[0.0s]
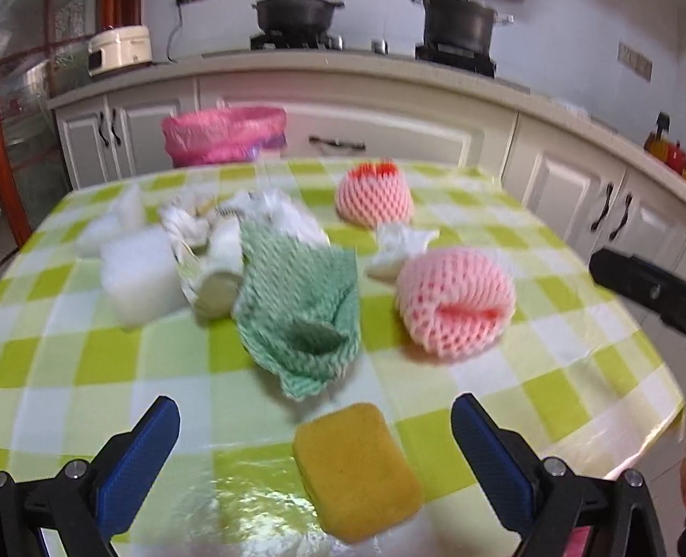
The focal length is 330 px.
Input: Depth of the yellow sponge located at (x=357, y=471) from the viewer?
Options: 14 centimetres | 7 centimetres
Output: 14 centimetres
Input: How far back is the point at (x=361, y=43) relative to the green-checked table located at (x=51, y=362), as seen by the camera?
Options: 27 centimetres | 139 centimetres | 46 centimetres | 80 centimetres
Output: 80 centimetres
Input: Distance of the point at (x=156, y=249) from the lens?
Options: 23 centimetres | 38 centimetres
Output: 23 centimetres
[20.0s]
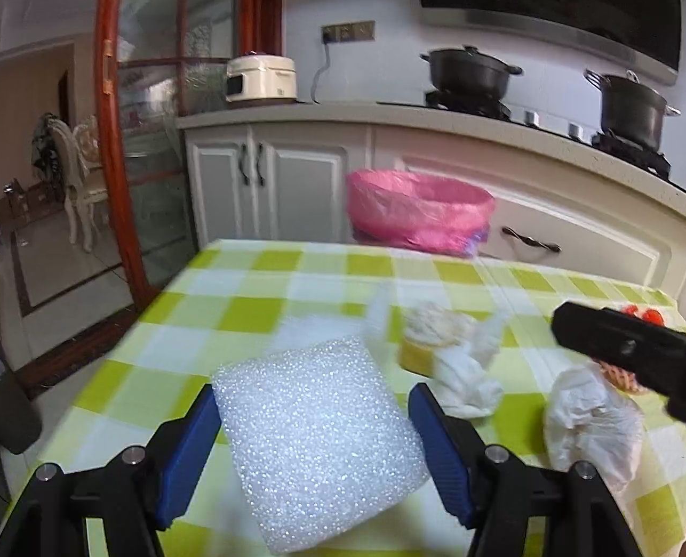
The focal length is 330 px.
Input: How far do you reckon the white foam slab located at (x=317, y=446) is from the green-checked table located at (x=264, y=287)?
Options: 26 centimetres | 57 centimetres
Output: 26 centimetres
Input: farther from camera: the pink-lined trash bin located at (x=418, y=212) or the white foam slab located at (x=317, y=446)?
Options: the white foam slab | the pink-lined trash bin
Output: the pink-lined trash bin
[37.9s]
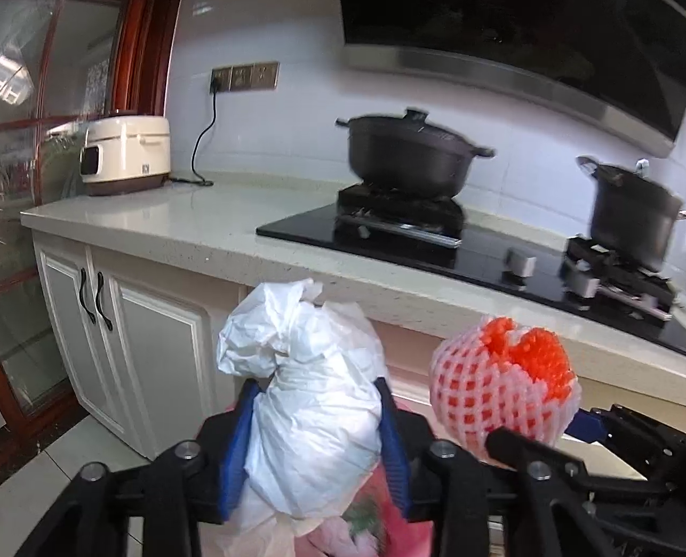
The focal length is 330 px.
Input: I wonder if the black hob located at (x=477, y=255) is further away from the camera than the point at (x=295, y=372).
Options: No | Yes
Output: Yes
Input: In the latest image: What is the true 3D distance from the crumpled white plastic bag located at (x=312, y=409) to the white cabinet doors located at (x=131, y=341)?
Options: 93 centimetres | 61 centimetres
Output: 61 centimetres
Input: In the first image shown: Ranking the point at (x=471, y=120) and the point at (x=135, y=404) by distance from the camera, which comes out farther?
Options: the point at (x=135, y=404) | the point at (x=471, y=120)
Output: the point at (x=471, y=120)
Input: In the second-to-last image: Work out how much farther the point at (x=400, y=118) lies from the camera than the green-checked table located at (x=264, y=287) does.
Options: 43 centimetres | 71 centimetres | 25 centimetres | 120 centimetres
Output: 25 centimetres
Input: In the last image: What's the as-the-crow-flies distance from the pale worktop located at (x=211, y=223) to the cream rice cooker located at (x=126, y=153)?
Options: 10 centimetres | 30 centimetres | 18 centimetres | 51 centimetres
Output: 51 centimetres
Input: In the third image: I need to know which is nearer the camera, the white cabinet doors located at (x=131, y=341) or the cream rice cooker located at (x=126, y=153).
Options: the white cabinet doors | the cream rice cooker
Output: the white cabinet doors
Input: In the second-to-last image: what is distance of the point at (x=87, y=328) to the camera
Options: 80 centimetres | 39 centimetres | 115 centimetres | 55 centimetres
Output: 115 centimetres
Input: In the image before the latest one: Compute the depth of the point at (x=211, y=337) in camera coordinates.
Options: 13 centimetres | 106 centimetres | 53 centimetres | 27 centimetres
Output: 27 centimetres
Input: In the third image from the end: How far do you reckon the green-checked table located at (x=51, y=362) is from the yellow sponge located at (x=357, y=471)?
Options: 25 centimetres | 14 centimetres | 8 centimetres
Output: 25 centimetres
